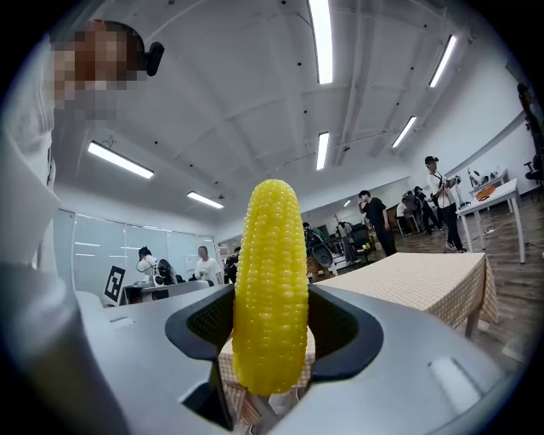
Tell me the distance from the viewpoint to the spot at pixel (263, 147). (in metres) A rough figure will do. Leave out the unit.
3.1
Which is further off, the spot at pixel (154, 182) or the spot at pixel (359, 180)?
spot at pixel (359, 180)
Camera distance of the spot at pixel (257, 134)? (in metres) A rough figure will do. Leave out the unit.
2.7
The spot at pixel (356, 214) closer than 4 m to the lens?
no
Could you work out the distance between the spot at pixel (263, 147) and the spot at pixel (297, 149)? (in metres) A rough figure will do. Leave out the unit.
1.0
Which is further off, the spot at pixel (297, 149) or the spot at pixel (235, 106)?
spot at pixel (297, 149)
